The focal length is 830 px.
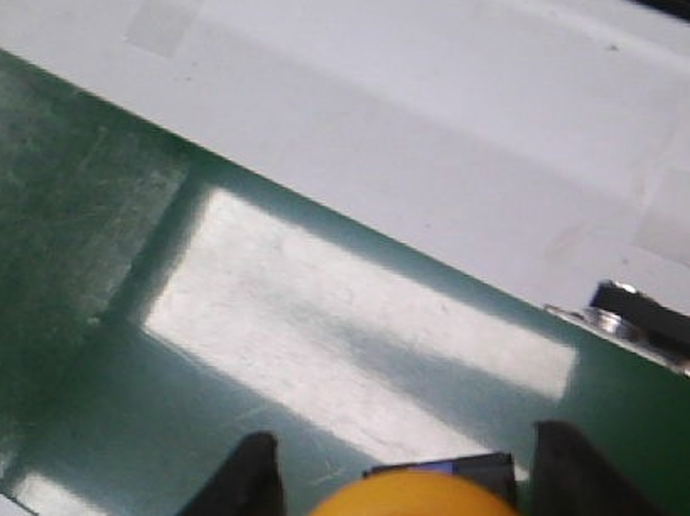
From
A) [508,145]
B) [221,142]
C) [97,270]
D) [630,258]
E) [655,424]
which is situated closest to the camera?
[655,424]

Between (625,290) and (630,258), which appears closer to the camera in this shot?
(625,290)

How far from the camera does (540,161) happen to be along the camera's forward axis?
0.374 m

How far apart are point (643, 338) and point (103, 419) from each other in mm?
198

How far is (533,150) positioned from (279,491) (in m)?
0.299

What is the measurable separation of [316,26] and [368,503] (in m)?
0.351

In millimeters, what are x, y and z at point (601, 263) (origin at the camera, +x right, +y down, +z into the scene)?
(111, 3, 355)

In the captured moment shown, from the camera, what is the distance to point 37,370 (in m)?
0.318

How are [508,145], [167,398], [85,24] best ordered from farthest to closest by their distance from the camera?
[85,24] > [508,145] > [167,398]

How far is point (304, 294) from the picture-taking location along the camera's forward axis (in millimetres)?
303

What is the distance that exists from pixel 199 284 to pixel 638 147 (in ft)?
0.662

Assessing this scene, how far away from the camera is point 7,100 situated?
0.355m

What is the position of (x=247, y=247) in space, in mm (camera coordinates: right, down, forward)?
(-36, -4, 313)

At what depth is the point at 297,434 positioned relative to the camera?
291mm

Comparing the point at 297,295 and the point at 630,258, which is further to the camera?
the point at 630,258

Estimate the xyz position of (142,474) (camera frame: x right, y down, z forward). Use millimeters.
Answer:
(-71, 76, 298)

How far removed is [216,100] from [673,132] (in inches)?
8.57

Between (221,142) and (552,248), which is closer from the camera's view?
(552,248)

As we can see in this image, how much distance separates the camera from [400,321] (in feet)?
0.962

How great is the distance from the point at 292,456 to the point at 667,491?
0.125 metres

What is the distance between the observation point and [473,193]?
1.236 ft

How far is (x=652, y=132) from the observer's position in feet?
1.204

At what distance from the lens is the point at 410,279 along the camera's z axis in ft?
0.973
